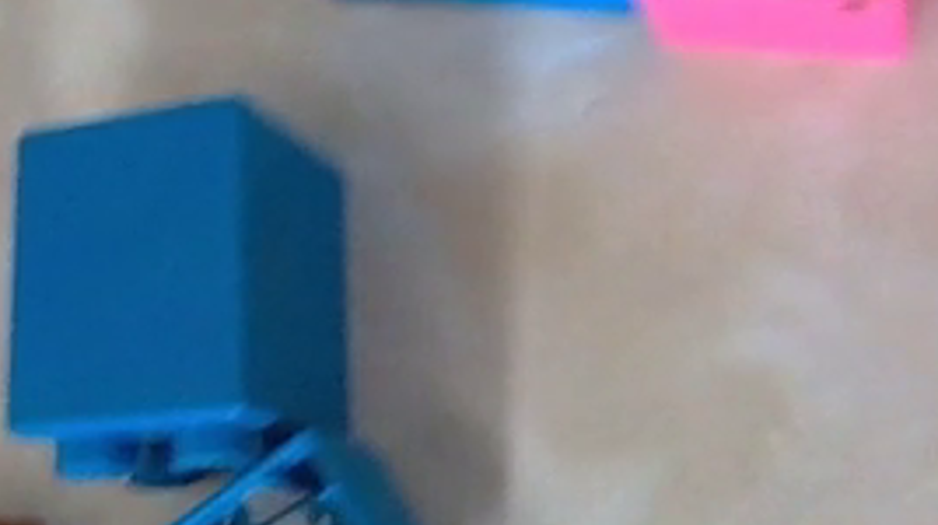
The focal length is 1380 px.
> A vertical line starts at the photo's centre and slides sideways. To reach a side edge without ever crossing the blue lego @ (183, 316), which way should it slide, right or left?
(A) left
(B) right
(B)
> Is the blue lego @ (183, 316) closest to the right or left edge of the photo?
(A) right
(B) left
(B)
